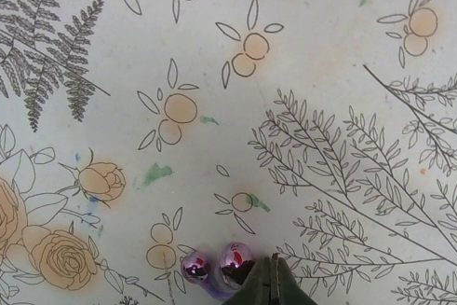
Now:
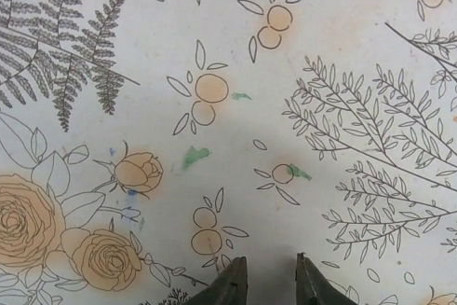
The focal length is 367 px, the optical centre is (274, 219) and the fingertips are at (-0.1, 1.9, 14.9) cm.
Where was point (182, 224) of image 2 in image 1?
[139, 236]
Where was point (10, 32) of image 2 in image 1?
out of view
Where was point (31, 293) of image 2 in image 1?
out of view
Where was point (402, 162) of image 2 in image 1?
[363, 207]
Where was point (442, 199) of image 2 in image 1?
[398, 248]
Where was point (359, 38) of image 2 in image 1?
[335, 77]
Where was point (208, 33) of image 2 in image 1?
[182, 52]
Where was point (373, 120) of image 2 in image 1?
[339, 162]
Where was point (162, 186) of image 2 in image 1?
[123, 197]
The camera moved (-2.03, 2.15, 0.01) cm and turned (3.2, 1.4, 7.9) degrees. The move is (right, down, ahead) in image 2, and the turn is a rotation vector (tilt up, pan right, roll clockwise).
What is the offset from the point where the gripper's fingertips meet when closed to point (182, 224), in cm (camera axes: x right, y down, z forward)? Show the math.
In image 1: (139, 236)
Lens distortion: small
With the camera's turn undone = (139, 236) rotated by (-3.2, -1.4, -7.9) degrees = (133, 276)
Parallax in y = 276 - 224 = 52 px
Pixels from centre = 276 - 219 = 57 px
Depth = (focal length * move down - pixels from centre * move ahead) / parallax = (367 * 2.15 - 57 * 0.01) / 52 = (789.05 - 0.57) / 52 = 788.48 / 52 = 15.2 cm
Right of the camera = (x - centre x) * depth / focal length = (182 - 274) * 15.2 / 367 = -3.8 cm
Down from the camera = (y - centre y) * depth / focal length = (224 - 219) * 15.2 / 367 = 0.2 cm
Offset = (right, down, depth) - fingertips = (-3.8, 0.2, 15.2) - (-0.1, 1.9, 14.9) = (-3.7, -1.7, 0.3) cm
Is that point where the fingertips would close? maybe
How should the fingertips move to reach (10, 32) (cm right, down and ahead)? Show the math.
In image 1: out of view, so can't triangulate
Estimated depth: about 13.7 cm
Right of the camera: about -10.0 cm
Down from the camera: about -7.1 cm
Offset = (right, down, depth) - fingertips = (-10.0, -7.1, 13.7) - (-0.1, 1.9, 14.9) = (-9.9, -9.0, -1.2) cm
Is that point where the fingertips would close? no
